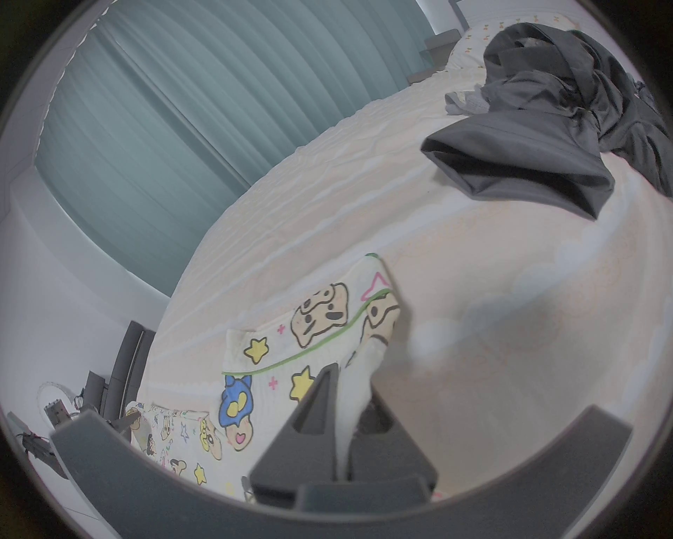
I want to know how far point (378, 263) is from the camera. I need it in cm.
Approximately 10.3 cm.
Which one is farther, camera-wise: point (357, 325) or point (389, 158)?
Point (389, 158).
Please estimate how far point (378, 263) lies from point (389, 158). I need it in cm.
Approximately 17.7 cm.
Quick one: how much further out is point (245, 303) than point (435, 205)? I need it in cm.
Approximately 7.5 cm.
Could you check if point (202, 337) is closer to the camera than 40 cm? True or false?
True.
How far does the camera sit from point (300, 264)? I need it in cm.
Approximately 17.5 cm.
